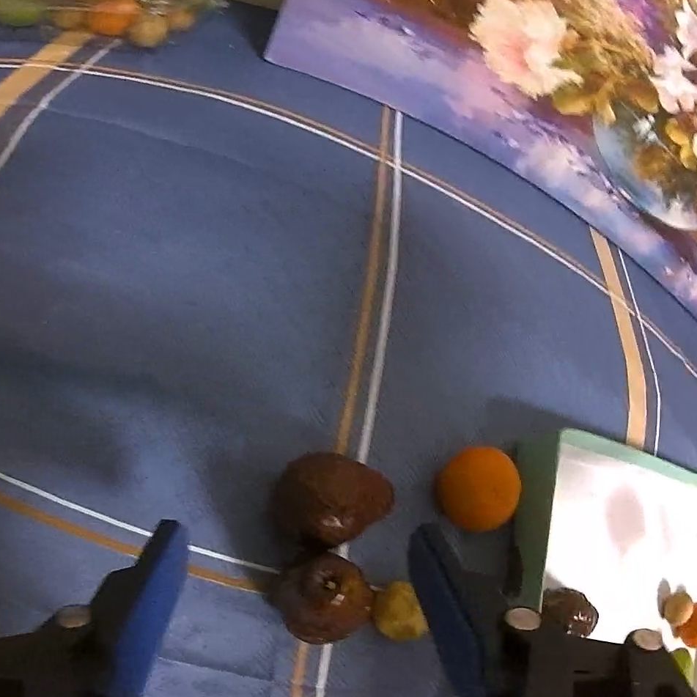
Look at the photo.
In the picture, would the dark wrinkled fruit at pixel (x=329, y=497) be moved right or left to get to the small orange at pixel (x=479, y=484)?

right

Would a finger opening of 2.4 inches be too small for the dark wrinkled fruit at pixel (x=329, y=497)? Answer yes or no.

No

